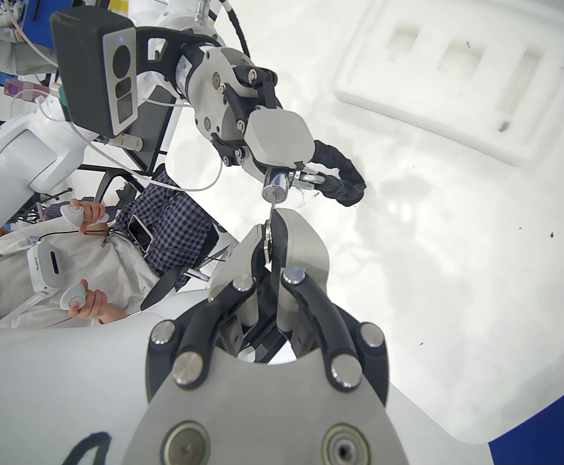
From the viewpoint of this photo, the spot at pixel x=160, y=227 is 754 mm away.
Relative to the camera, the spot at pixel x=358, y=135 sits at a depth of 380 mm.
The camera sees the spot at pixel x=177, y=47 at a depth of 179 mm.
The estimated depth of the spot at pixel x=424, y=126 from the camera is 309 mm.
